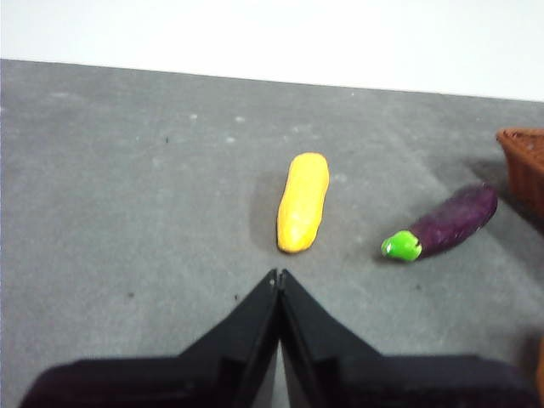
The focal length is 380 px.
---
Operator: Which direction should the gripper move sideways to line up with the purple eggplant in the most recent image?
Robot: right
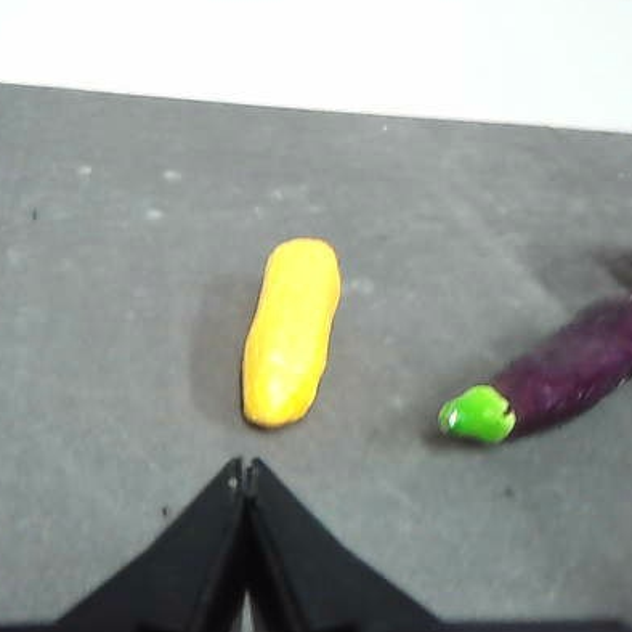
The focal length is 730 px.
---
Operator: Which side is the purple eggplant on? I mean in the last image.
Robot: right
